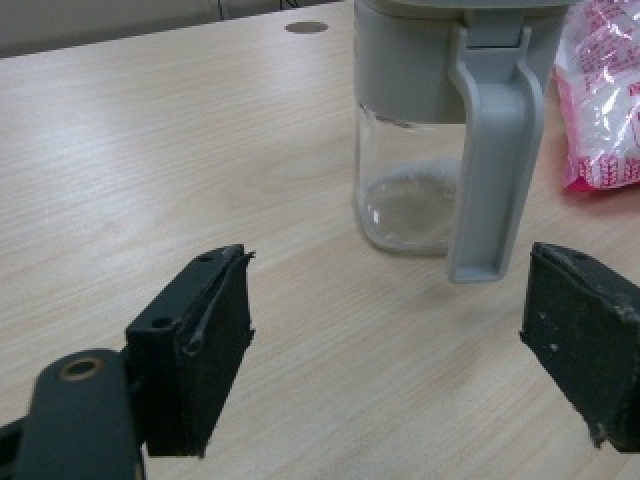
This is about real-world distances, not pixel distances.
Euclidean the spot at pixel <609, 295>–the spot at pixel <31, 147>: 366 mm.
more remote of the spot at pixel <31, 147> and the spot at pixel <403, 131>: The spot at pixel <31, 147>.
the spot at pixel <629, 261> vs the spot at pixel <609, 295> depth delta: 117 mm.
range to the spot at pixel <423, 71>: 139 mm.
